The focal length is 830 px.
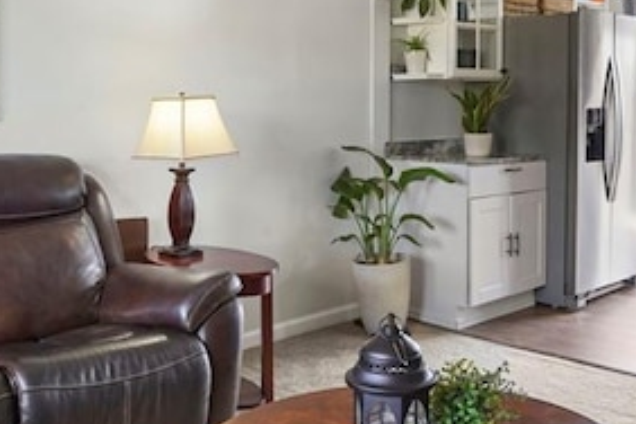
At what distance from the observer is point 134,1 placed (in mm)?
3688

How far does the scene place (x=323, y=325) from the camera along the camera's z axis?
463cm

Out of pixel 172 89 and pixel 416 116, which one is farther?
pixel 416 116

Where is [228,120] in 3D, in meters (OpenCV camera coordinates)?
(-0.44, -0.46, 4.12)

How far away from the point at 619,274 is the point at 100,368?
3.73 metres

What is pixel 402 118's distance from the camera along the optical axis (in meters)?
5.02

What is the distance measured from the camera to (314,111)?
449 centimetres

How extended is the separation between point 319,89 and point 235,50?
59cm

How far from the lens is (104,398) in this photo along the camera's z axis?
255 centimetres

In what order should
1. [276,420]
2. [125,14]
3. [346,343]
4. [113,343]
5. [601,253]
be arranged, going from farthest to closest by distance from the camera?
[601,253]
[346,343]
[125,14]
[113,343]
[276,420]

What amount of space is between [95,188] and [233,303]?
79 cm

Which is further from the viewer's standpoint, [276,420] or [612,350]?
[612,350]

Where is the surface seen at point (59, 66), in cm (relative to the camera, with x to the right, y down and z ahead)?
(-107, -61, 350)

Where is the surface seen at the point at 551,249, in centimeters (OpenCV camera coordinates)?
(142, 22, 502)

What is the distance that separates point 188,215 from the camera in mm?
3493

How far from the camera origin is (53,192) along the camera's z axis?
313 centimetres

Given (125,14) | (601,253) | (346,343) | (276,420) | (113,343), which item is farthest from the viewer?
(601,253)

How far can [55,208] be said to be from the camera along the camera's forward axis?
10.3 feet

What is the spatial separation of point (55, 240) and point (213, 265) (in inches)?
24.2

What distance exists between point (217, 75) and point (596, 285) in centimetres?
267

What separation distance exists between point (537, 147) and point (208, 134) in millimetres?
2401

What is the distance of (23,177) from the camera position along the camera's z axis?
307 cm

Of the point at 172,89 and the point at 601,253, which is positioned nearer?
the point at 172,89
